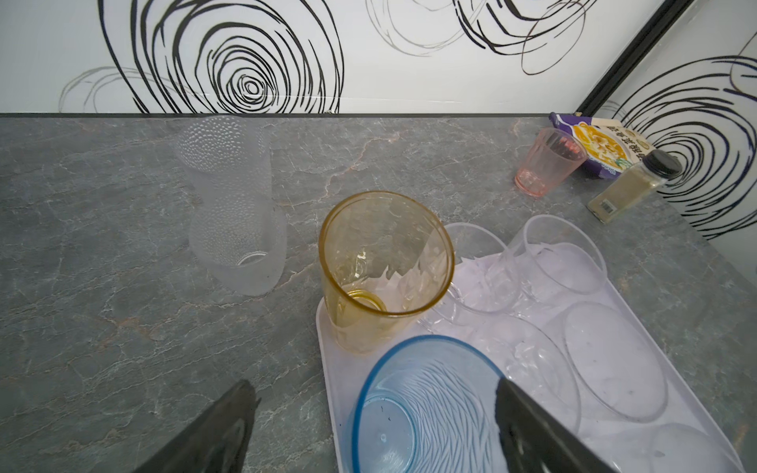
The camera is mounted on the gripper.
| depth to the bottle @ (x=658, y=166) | 36.1 cm |
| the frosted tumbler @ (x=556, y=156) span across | 6.5 cm |
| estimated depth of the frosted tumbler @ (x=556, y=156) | 37.4 cm |
